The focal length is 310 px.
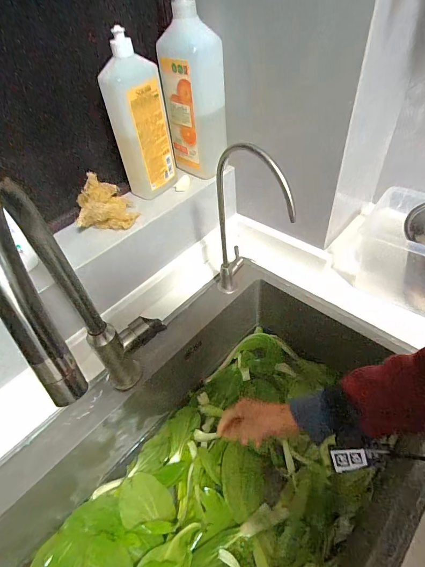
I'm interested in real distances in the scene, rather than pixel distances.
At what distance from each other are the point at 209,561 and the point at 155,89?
2.323 feet

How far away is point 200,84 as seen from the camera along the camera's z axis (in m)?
0.491

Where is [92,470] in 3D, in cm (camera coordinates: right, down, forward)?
(-19.7, 30.5, 51.5)

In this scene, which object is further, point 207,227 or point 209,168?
point 207,227

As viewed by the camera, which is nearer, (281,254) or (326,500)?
(326,500)

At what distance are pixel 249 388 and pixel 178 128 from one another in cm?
51.0

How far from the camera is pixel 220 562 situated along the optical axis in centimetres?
45.9

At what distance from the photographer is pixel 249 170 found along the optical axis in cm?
63.7

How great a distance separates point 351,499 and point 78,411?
450 mm

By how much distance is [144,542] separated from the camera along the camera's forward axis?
1.588 ft

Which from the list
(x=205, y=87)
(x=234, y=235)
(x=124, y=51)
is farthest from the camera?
(x=234, y=235)

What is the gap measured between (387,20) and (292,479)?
0.686 m

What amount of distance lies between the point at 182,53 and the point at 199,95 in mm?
59

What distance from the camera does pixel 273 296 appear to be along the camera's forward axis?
644 millimetres

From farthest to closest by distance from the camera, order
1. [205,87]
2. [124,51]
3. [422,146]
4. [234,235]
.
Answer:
1. [234,235]
2. [422,146]
3. [205,87]
4. [124,51]

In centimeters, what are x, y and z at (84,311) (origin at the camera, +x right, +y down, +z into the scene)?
(-15.8, 3.4, 38.9)

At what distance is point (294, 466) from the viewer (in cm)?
52.7

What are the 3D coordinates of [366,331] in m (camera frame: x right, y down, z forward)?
(0.261, 0.081, 0.534)

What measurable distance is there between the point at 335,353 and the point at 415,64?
487 millimetres

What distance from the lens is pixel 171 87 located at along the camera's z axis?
0.505 meters

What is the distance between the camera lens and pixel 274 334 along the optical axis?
0.703m

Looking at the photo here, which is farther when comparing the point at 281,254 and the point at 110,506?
the point at 281,254

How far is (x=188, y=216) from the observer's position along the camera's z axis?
0.608 meters
